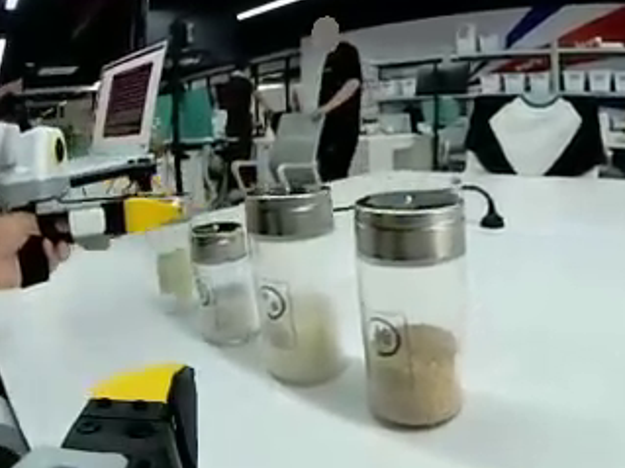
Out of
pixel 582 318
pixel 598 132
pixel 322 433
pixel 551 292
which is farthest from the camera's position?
pixel 598 132

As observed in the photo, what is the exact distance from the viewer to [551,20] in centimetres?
399.2

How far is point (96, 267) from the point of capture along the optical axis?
52.6 cm

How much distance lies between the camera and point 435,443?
0.628ft

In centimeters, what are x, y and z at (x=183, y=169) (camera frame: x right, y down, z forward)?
(-73.8, -33.7, 222.6)

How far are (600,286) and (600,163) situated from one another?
98.3 cm

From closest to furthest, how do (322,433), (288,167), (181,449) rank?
(181,449) < (322,433) < (288,167)

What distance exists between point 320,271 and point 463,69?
417.1 cm

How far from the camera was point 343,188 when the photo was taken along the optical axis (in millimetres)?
1035

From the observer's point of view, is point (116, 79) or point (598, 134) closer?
point (116, 79)

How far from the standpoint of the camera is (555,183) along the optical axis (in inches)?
35.55

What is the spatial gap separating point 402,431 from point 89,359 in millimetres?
250

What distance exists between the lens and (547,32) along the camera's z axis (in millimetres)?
4069

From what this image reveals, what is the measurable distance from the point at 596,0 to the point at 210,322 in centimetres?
553.4

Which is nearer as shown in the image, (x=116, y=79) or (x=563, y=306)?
(x=563, y=306)

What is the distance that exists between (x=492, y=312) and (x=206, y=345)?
0.239 metres

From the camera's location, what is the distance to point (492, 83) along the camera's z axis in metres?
4.675

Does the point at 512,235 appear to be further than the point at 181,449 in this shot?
Yes

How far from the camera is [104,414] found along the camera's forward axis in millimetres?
84

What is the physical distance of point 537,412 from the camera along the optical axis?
0.194 m

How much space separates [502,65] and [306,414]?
5430mm

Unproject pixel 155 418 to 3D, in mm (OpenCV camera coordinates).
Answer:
(-39, 43, 86)

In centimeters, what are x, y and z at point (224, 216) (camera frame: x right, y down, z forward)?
(-17.3, -3.1, 79.4)
